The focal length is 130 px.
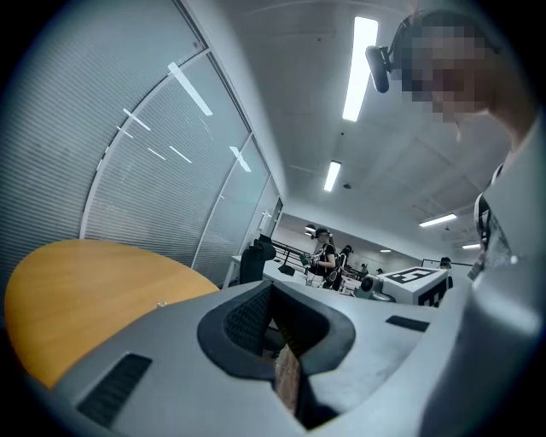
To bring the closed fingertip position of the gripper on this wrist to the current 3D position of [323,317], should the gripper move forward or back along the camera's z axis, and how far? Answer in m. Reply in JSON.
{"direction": "back", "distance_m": 0.053}

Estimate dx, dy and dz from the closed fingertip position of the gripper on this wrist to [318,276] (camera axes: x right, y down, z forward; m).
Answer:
(0.612, 0.728, 1.478)

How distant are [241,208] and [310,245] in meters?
4.079

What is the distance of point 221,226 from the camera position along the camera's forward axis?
1.623 metres

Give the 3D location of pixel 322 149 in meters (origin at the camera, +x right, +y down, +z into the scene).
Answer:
(1.226, -1.676, 2.796)

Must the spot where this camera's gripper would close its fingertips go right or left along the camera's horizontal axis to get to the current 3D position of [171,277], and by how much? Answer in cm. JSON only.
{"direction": "left", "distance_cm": 57.6}

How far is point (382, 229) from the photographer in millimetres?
3562

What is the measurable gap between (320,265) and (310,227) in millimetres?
3543

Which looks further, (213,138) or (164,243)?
(213,138)

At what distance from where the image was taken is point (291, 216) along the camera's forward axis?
450.2cm

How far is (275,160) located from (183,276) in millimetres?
2496

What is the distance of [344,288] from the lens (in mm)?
2640

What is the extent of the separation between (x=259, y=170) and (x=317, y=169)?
218.1 centimetres

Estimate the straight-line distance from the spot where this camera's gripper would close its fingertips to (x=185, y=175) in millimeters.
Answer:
1194

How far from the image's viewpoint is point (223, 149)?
1220mm

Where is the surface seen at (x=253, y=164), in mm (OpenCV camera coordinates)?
(-282, -828, 1861)

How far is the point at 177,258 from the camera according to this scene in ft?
3.616

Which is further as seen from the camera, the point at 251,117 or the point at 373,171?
the point at 373,171

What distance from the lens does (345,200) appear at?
13.396 ft

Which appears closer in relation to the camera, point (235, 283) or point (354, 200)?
point (235, 283)

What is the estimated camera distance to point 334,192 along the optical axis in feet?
13.589

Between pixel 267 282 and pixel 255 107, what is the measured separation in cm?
197.5

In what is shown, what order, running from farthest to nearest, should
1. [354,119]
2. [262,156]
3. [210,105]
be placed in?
1. [262,156]
2. [354,119]
3. [210,105]

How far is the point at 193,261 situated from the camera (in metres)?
1.299

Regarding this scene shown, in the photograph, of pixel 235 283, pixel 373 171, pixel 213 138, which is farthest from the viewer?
pixel 373 171

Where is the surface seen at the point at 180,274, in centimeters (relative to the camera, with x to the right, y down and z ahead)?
(-56.8, 34.5, 66.3)

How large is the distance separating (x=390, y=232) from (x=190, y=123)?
552.1cm
